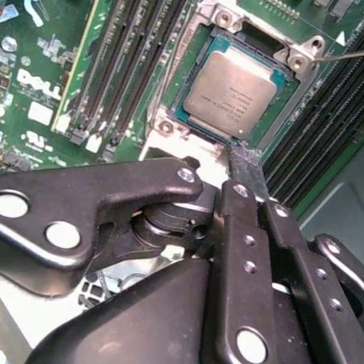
Operator: Estimate how far from the lens the dull silver-grey square cpu @ (233, 94) is. Use inches. No need to be exact. Number only.
Robot: 8
Operator: What is the depth value of the point at (269, 320)? Use inches. No need to be exact. Number only.
Robot: 3
Operator: how about the point at (22, 285), is it farther than 2 inches from the camera
Reply YES or NO.
Robot: YES
